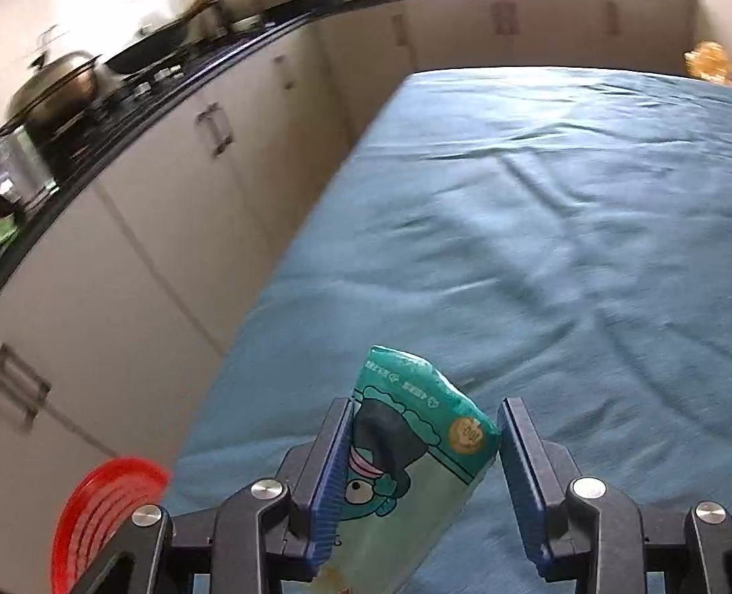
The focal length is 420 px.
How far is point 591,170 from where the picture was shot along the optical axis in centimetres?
29.7

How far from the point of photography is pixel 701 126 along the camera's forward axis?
309 mm

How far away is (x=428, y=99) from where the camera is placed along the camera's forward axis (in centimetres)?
47.2

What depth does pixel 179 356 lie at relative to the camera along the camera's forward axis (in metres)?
0.925

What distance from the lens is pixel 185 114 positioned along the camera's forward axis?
2.911ft

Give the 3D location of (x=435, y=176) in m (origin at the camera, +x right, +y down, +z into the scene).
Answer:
(0.057, -0.102, 0.340)

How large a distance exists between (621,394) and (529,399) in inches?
1.85

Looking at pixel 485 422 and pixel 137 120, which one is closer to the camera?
pixel 485 422

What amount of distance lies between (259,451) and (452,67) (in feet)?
5.090

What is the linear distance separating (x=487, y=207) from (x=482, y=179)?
4.1 centimetres

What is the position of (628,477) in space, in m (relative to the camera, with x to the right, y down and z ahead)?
(0.112, 0.081, 0.144)

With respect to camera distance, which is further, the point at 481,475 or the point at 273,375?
the point at 273,375

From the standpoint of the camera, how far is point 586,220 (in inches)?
10.22

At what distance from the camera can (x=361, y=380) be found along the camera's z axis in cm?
12.1

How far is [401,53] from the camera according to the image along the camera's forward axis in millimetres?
1389

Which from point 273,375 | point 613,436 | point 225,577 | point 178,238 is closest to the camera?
point 225,577

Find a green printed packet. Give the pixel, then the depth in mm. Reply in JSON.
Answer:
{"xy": [411, 480], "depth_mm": 101}

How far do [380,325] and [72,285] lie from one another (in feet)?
2.301

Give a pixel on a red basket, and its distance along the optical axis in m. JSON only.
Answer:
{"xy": [106, 521], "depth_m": 0.315}

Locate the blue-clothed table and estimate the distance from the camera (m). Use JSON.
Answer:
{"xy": [567, 257], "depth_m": 0.241}
